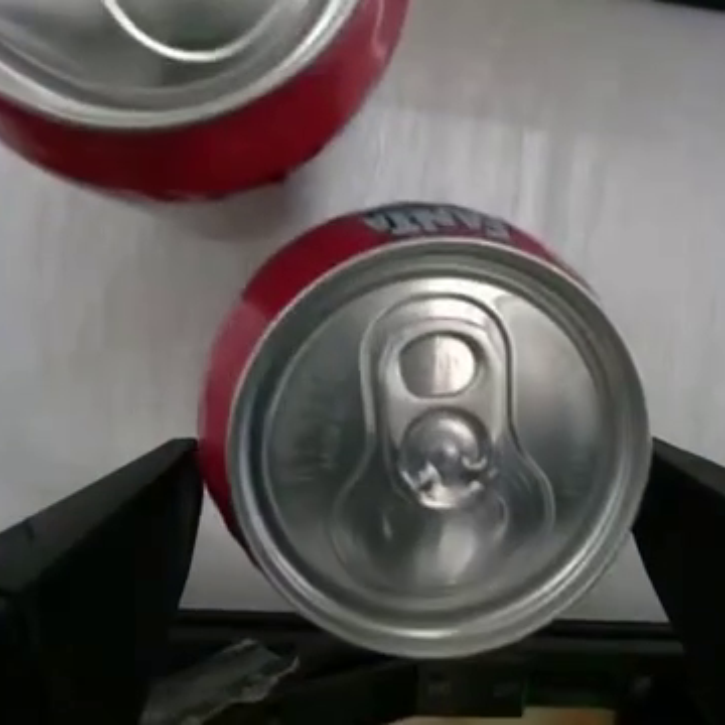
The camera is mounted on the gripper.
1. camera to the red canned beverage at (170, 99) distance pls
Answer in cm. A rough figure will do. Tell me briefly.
The camera is separated from the red canned beverage at (170, 99) by 7cm.
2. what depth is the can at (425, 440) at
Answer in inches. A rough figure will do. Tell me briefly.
The camera sees the can at (425, 440) at a depth of 3in.
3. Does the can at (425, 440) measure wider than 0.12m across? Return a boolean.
False
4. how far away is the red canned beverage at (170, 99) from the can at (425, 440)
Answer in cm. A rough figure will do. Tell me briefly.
The Euclidean distance from the can at (425, 440) to the red canned beverage at (170, 99) measures 5cm.
